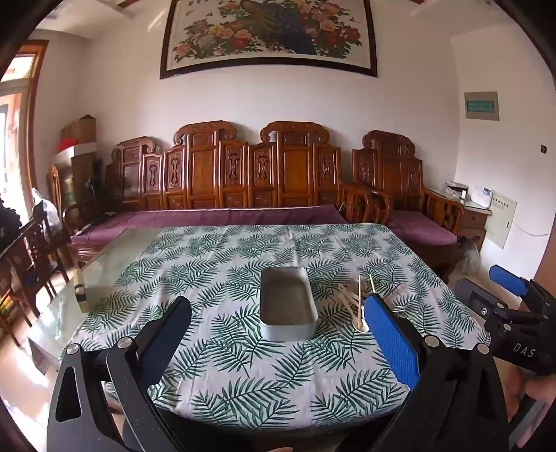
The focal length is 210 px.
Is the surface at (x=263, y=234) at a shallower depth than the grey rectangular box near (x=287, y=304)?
no

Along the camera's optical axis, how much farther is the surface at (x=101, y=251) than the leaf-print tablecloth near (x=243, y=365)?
0.367 metres

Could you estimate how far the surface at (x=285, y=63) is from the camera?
1.261 metres

